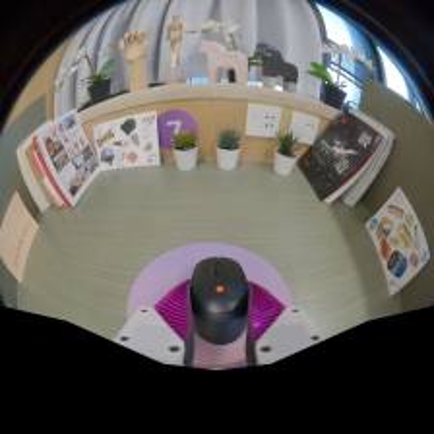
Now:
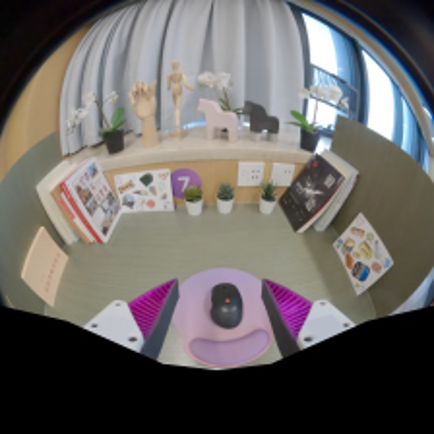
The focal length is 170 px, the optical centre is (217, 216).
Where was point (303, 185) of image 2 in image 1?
[330, 143]
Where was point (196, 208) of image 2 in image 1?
[189, 161]
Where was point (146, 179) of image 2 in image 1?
[128, 126]
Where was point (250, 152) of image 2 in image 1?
[264, 92]
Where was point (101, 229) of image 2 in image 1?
[69, 188]
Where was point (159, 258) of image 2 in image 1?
[128, 224]
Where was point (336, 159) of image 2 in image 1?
[368, 118]
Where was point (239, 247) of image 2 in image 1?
[244, 213]
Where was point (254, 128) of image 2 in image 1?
[268, 73]
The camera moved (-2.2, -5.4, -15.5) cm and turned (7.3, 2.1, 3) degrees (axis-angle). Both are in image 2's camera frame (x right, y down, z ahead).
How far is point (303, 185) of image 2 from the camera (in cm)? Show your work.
In image 1: (330, 143)
Lens distortion: too large to triangulate
Depth by eye ≈ 53.3 cm
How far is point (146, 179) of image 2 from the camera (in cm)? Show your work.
In image 1: (128, 126)
Lens distortion: too large to triangulate
Depth by eye ≈ 52.9 cm
